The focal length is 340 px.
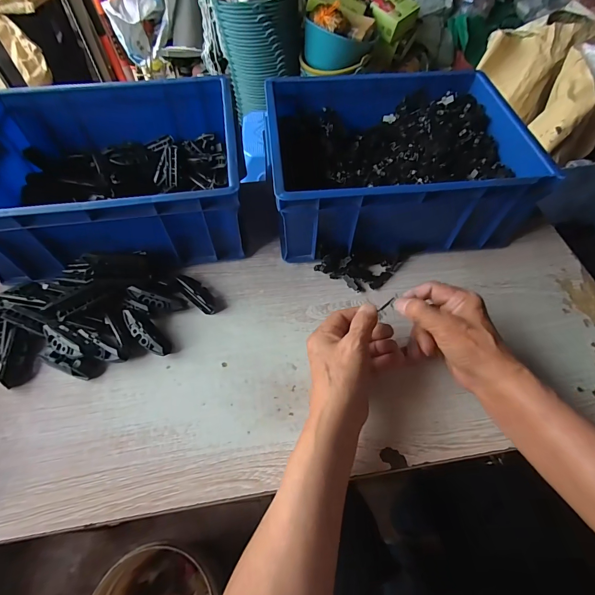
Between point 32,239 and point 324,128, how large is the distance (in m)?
0.42

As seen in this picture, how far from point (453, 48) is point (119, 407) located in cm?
236.9

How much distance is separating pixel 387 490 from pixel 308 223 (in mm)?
924

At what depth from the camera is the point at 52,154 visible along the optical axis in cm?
55.0

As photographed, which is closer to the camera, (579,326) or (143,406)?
(143,406)

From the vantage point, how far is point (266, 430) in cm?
36.3

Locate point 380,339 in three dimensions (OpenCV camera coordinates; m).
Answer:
(0.093, 0.048, 0.382)

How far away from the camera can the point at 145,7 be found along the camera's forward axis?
1.29 m

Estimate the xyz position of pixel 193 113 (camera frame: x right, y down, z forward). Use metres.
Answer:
(-0.166, -0.295, 0.545)

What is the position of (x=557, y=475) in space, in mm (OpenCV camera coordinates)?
(225, 154, 294)

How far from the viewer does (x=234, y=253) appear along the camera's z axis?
47.7cm

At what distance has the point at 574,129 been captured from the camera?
1.05 m

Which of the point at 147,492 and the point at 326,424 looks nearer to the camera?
the point at 326,424

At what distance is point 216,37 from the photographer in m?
1.30

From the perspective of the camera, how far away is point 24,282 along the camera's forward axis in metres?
0.44

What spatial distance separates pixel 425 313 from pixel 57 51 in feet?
6.78

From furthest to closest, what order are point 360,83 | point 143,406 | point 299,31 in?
1. point 299,31
2. point 360,83
3. point 143,406

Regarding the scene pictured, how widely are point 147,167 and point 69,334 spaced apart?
290 millimetres

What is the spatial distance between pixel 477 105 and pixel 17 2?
1.74 meters

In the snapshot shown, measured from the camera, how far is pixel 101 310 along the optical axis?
413 mm

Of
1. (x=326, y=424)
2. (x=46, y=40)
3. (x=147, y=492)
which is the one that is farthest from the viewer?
(x=46, y=40)

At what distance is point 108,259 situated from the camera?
42.1 centimetres

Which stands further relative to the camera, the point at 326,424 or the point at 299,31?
the point at 299,31
